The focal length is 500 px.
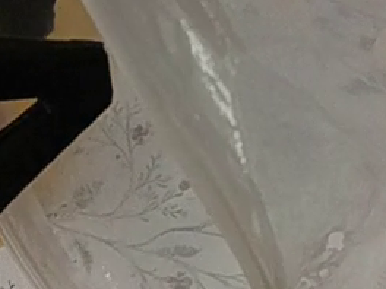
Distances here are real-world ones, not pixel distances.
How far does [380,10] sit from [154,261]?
220 millimetres

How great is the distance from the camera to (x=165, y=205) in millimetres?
329

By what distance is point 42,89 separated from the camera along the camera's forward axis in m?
0.092

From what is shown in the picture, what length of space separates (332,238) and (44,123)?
0.749ft

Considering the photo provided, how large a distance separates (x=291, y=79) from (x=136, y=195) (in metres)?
0.126

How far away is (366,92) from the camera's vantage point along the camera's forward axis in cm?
28.7

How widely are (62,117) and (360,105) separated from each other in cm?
22.8

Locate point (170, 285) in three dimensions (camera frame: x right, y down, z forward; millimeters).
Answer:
(-17, 95, 328)

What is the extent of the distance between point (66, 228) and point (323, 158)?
0.561 ft

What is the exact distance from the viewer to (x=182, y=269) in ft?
1.072

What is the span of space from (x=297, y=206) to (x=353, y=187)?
0.115 ft

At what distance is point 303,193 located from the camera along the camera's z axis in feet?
0.956

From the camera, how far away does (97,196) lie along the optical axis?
1.080ft

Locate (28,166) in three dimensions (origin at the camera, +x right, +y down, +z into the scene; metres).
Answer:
(-0.034, 0.005, 0.099)

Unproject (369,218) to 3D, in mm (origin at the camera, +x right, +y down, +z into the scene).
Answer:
(103, 46, 284)

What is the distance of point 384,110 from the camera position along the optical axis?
28.5cm

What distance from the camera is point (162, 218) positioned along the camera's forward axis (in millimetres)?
329

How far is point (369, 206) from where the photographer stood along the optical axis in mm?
284
